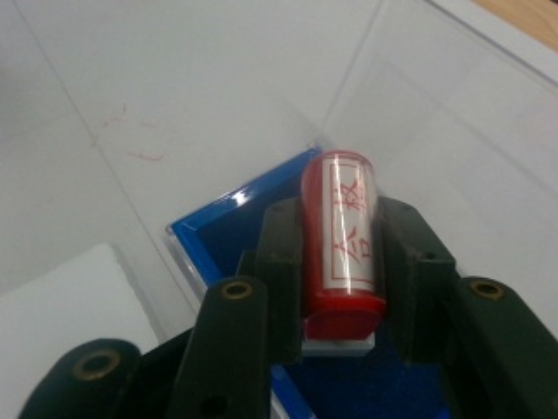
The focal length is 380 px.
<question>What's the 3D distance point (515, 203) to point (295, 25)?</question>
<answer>196 millimeters</answer>
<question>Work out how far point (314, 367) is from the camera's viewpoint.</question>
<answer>141 millimeters</answer>
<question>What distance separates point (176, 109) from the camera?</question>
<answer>235 millimeters</answer>
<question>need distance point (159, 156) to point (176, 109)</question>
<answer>37 millimeters</answer>
